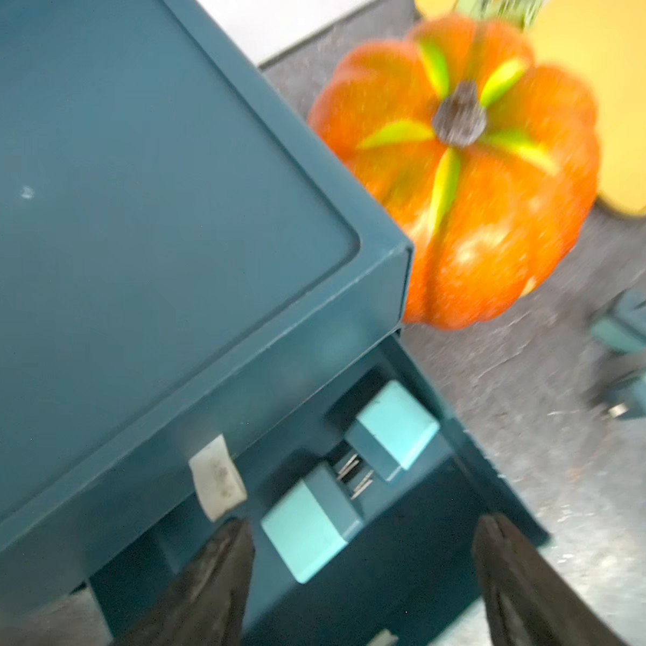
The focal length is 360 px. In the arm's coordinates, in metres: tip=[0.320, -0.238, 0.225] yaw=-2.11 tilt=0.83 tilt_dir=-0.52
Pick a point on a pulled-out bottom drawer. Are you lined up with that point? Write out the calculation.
Pulled-out bottom drawer: at (400, 582)
Going straight down, the gripper lands at: (367, 497)
Offset right in the picture ≈ 0.019 m
Offset up in the picture ≈ -0.043 m
Picture right, in the arm's axes = (cos(yaw), sin(yaw)) = (cos(-2.11), sin(-2.11)) = (-0.513, -0.858)
Picture up, in the arm's axes = (-sin(yaw), cos(yaw)) = (0.858, -0.513)
Move = offset right × picture right + offset up × picture up = 0.019 × (-0.513, -0.858) + (-0.043) × (0.858, -0.513) = (-0.047, 0.006) m
Goal = tip + move = (0.320, -0.238) + (-0.047, 0.006) = (0.273, -0.232) m
Distance to move = √((-0.047)² + 0.006²) = 0.047 m
Lined up (within 0.02 m)? 0.047 ≥ 0.02, so no
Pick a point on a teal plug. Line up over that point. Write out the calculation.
Teal plug: at (644, 393)
Going straight down, the gripper lands at: (367, 497)
Offset right in the picture ≈ 0.207 m
Offset up in the picture ≈ 0.063 m
Picture right, in the arm's axes = (cos(yaw), sin(yaw)) = (cos(-2.11), sin(-2.11)) = (-0.513, -0.858)
Picture up, in the arm's axes = (-sin(yaw), cos(yaw)) = (0.858, -0.513)
Move = offset right × picture right + offset up × picture up = 0.207 × (-0.513, -0.858) + 0.063 × (0.858, -0.513) = (-0.052, -0.210) m
Goal = tip + move = (0.320, -0.238) + (-0.052, -0.210) = (0.268, -0.448) m
Distance to move = √((-0.052)² + (-0.210)²) = 0.216 m
Lined up to begin with (within 0.02 m)? 0.216 ≥ 0.02, so no
